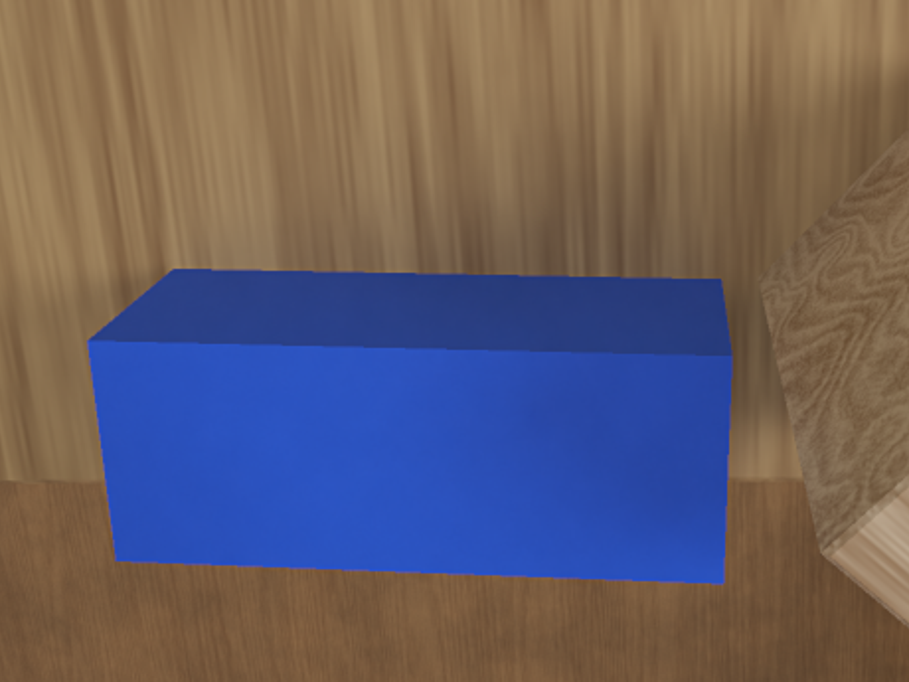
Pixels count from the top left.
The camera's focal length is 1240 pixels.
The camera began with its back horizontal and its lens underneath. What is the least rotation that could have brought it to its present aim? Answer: 24 deg
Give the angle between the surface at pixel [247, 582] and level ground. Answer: 0 deg
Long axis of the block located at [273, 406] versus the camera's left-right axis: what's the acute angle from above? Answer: 2 deg
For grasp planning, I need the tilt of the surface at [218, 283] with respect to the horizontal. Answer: 90 deg
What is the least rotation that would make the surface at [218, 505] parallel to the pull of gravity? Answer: 90 deg
